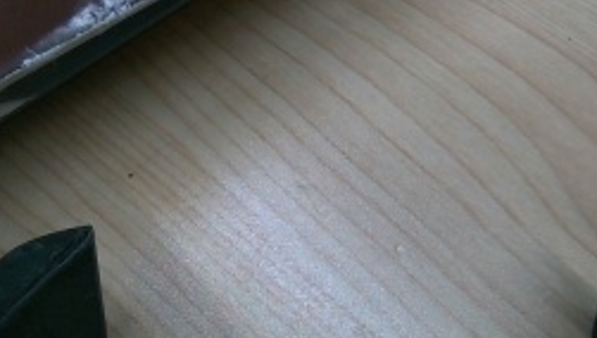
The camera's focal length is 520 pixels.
depth of the surface at (196, 210) (m):
0.11
farthest of the surface at (493, 46) and the surface at (434, 227):
surface at (493, 46)
the surface at (60, 246)/the surface at (474, 134) farther from lens:
surface at (474, 134)
the surface at (200, 134) camera range (m):
0.12
the surface at (334, 270) observed depth (m):
0.11
